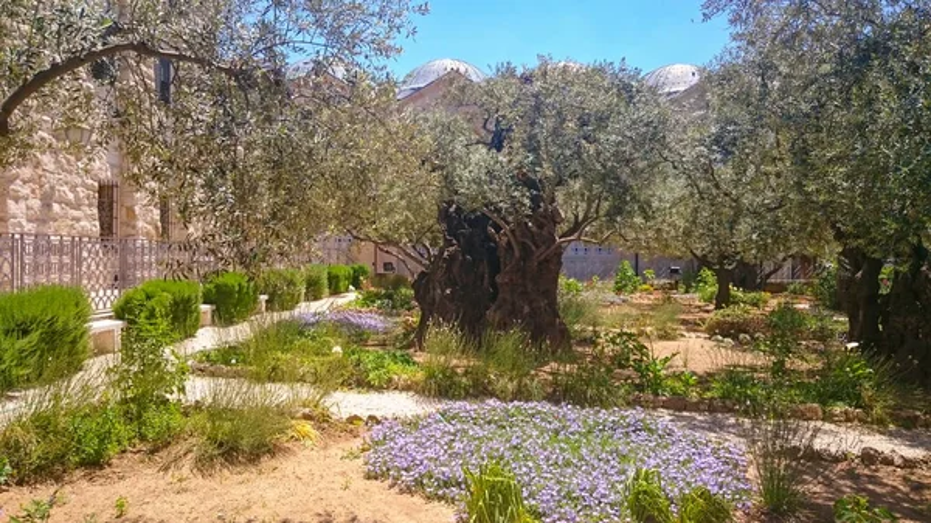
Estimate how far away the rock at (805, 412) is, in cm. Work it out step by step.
Endpoints: (790, 413), (823, 413)
Real size ≈ 31.9 cm
Size in pixels = 823 − 790 = 33 px
Focal length ≈ 730 px
Distance = focal length × real size ÷ size in pixels = 730 × 31.9 ÷ 33 = 705.7 cm
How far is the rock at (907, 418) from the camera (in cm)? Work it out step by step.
Endpoints: (892, 419), (927, 419)
Real size ≈ 34.0 cm
Size in pixels = 927 − 892 = 35 px
Distance = focal length × real size ÷ size in pixels = 730 × 34.0 ÷ 35 = 709.1 cm
